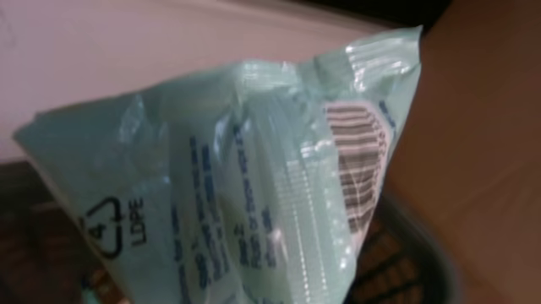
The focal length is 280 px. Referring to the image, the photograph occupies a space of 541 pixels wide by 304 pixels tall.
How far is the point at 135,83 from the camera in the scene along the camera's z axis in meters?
0.382

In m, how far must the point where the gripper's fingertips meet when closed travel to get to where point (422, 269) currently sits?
0.397

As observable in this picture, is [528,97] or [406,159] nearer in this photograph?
[528,97]

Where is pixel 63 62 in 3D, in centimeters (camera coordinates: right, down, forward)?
(-24.0, -10.3, 31.2)

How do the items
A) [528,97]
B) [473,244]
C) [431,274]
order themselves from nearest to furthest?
[431,274], [528,97], [473,244]

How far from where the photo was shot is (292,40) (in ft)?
1.744

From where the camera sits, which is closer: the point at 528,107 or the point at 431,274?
the point at 431,274

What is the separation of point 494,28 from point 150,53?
30.65 inches

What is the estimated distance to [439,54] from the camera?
0.754m

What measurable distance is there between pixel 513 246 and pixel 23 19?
3.497 feet

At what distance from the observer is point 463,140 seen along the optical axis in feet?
2.482

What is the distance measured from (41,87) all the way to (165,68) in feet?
0.479

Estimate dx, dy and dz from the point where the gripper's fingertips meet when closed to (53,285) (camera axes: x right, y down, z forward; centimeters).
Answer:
(-23.5, 10.9, 19.7)

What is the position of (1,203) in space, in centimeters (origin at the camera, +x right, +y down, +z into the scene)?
(-20.4, 3.8, 20.5)

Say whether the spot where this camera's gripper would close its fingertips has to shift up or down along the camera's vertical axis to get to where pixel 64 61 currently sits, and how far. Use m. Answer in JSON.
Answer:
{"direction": "up", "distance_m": 0.139}

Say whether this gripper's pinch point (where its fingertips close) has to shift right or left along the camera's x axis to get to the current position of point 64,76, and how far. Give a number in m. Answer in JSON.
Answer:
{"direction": "left", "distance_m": 0.247}

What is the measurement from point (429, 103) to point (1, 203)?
910 mm

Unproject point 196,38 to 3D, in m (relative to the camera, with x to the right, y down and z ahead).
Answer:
(-0.110, -0.164, 0.392)

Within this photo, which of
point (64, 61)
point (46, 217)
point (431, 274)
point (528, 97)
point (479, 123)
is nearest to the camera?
point (46, 217)

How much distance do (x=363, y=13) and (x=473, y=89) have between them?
370mm

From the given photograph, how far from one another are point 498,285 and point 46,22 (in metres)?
1.115

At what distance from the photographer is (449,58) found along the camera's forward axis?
74.1 cm

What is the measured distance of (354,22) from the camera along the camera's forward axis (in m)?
0.621

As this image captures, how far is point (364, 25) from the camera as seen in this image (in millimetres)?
649

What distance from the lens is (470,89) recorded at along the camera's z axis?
72.1 centimetres

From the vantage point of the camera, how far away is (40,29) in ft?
0.913

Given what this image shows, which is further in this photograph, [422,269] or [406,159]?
[406,159]
